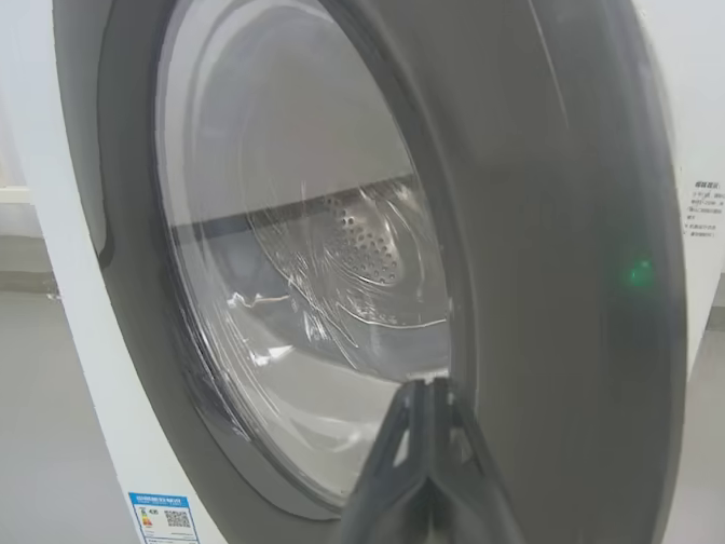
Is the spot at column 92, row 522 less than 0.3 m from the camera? no
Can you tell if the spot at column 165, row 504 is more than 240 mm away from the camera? yes
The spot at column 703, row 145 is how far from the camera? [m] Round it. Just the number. 0.38
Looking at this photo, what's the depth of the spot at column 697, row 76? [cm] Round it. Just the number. 36
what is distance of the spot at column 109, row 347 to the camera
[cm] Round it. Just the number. 53
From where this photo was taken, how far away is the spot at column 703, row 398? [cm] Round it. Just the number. 91
